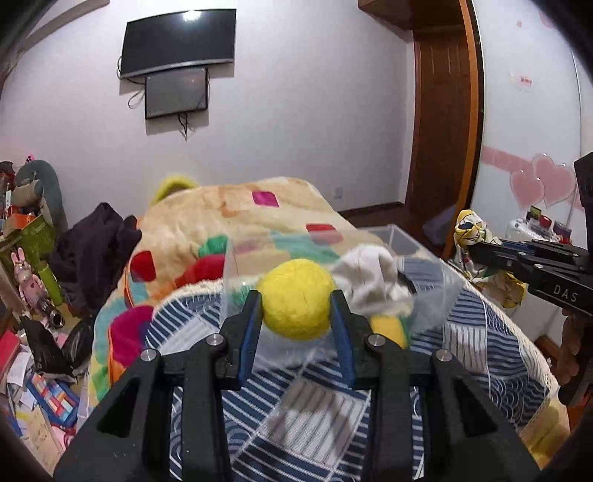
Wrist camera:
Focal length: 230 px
farther target (the point at x=262, y=363, the point at x=205, y=63):
The point at x=205, y=63.
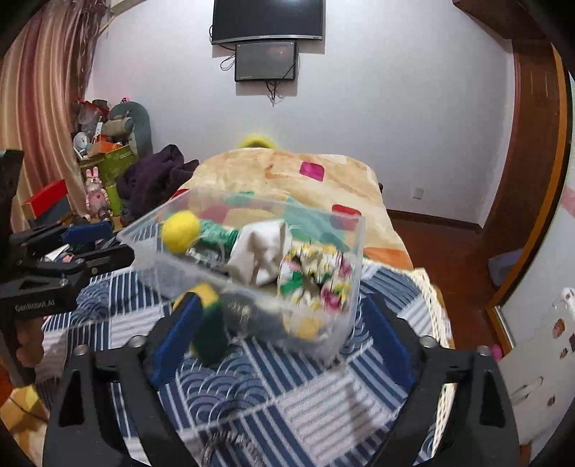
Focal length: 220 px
farther target (the point at x=272, y=280, the point at x=112, y=169):
The point at x=112, y=169.
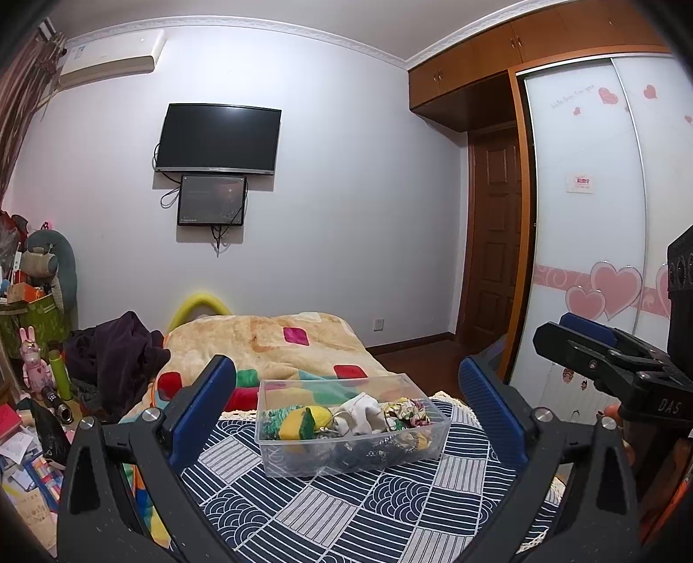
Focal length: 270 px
farther target (the point at x=275, y=59, the point at x=487, y=403):
The point at x=275, y=59.
